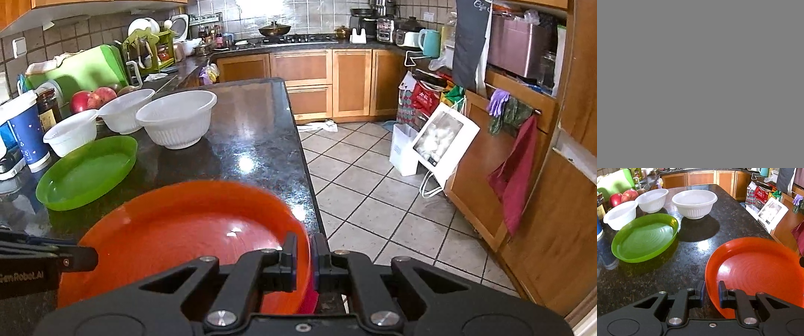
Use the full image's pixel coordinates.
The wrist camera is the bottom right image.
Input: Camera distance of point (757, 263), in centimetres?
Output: 21.4 cm.
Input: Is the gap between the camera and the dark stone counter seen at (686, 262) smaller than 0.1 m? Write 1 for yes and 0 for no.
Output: 0
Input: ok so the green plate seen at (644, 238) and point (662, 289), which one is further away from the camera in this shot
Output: The green plate seen at (644, 238).
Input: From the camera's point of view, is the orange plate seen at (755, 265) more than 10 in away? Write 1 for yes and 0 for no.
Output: 0
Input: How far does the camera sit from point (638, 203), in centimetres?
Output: 36.8 cm.
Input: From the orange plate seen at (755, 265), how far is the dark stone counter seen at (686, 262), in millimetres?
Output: 133 mm.
